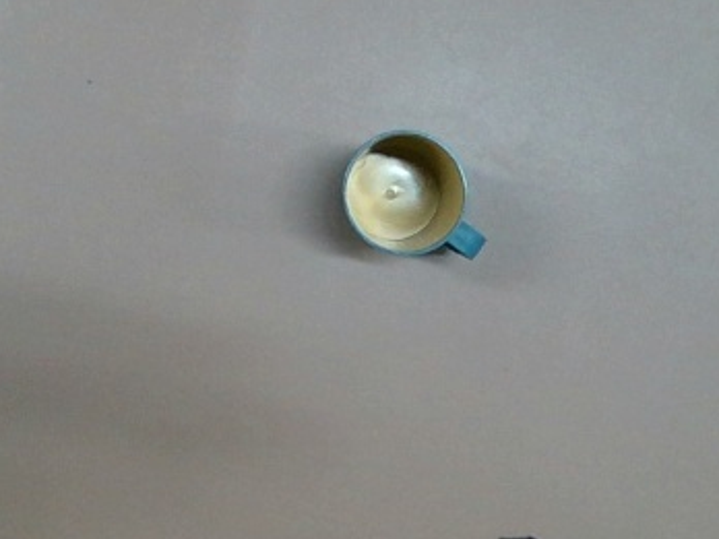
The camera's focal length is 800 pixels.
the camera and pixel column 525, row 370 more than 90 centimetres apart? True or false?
False
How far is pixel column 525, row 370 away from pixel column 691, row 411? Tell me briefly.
Around 13.7 centimetres, point to point.
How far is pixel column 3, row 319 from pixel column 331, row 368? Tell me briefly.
About 26.3 centimetres.
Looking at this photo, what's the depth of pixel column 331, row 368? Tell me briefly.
Pixel column 331, row 368 sits about 63.3 centimetres away.
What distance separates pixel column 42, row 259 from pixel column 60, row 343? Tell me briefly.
Roughly 6.9 centimetres in a straight line.
